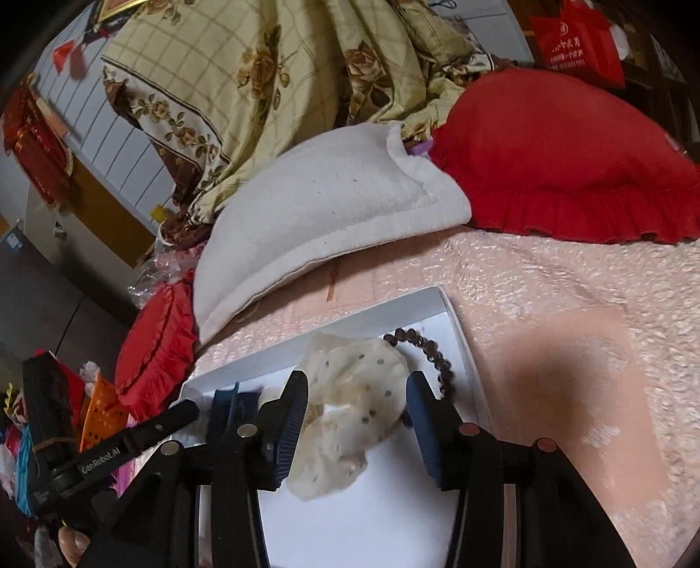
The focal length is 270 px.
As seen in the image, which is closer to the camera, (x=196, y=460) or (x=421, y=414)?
(x=196, y=460)

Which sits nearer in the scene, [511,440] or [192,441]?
[511,440]

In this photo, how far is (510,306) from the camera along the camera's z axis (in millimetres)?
168

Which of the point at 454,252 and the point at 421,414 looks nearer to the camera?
the point at 421,414

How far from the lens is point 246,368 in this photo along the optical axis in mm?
268

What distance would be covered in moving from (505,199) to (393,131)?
0.903 feet

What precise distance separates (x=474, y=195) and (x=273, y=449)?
26.0cm

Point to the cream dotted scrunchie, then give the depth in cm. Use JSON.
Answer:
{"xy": [350, 406], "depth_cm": 16.5}

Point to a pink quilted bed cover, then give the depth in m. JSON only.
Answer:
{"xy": [547, 297], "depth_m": 0.152}

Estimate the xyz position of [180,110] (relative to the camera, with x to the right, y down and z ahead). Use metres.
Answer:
(-0.549, -0.639, 0.548)

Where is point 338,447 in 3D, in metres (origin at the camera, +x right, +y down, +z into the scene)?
(-0.009, 0.085, 0.153)

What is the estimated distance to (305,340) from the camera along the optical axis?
0.233 meters

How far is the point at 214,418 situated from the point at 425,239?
0.918 ft

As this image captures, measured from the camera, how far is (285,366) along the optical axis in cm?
25.9

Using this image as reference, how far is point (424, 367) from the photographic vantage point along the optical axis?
0.613 ft

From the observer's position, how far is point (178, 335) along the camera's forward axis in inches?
13.45

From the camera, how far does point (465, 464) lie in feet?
0.213

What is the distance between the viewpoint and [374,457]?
0.167 meters

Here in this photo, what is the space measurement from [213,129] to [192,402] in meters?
0.861

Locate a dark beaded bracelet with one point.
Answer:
(431, 352)
